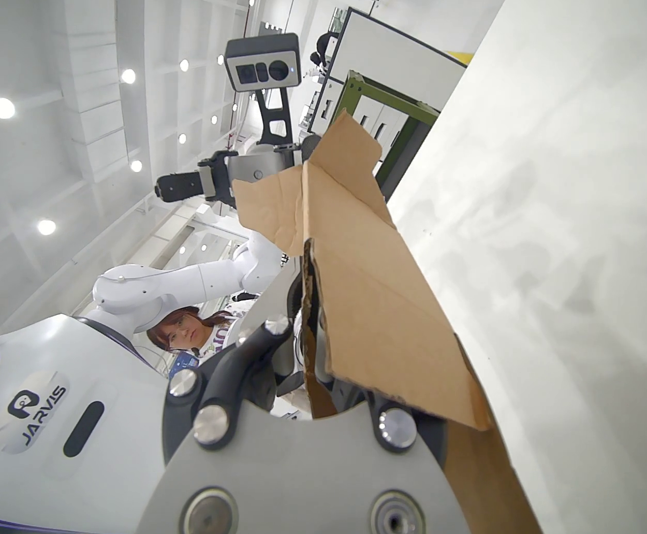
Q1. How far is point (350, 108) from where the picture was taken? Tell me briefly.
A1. It's about 27.1 inches away.

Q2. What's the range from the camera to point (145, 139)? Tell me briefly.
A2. 158.6 inches.

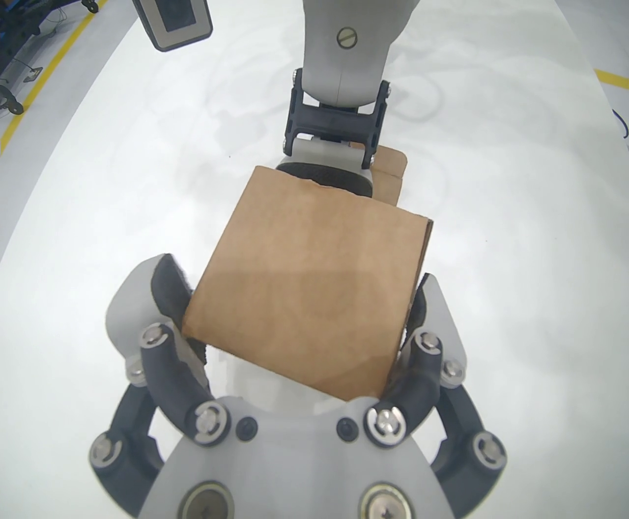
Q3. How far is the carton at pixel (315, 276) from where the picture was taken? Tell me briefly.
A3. It's about 3.6 inches away.

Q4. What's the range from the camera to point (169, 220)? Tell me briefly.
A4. 7.4 inches.

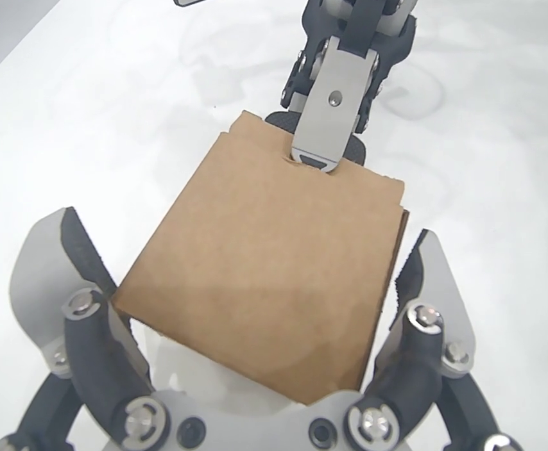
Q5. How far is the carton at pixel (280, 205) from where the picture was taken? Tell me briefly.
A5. It's about 4.6 inches away.

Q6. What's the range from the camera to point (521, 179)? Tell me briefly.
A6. 9.3 inches.

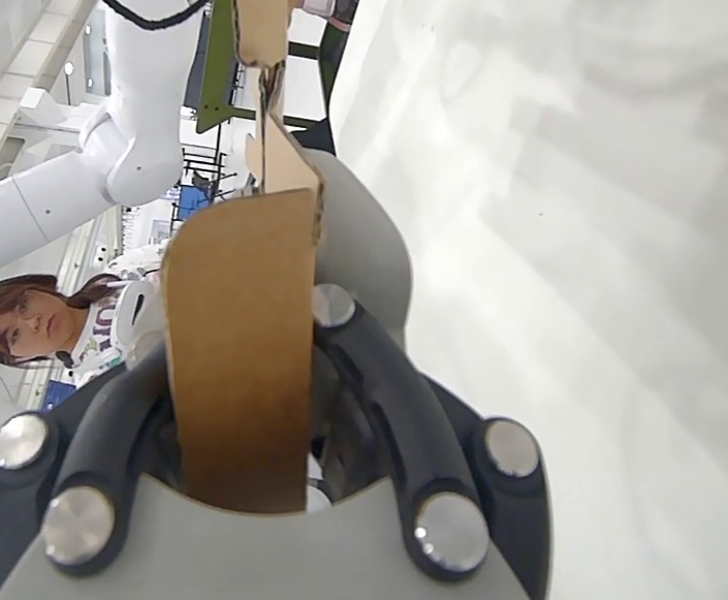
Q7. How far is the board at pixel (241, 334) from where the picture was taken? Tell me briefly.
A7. It's about 3.1 inches away.

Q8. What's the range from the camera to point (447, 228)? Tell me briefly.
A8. 13.8 inches.

